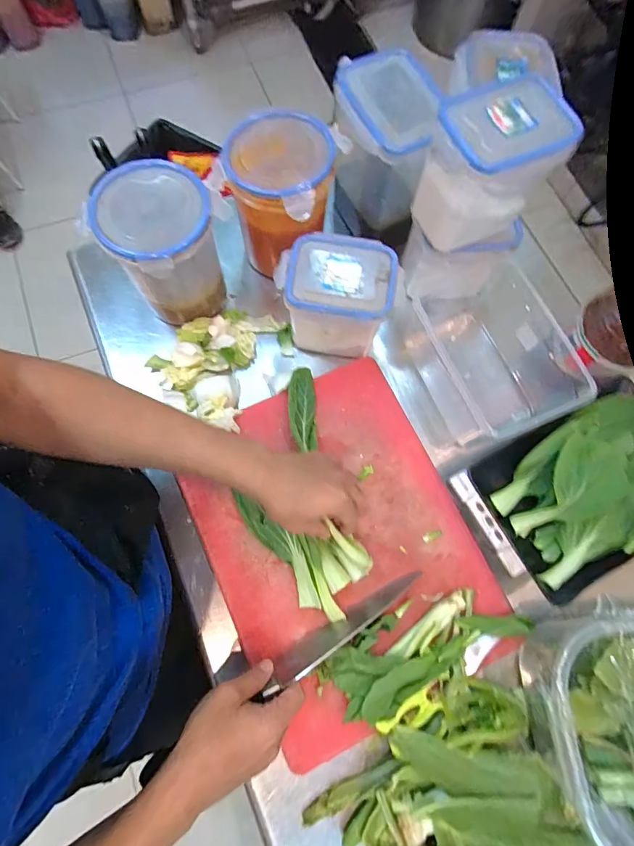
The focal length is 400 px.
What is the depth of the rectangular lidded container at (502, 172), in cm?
43.3
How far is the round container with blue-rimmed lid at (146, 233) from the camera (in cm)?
51.1
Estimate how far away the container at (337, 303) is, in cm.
51.6
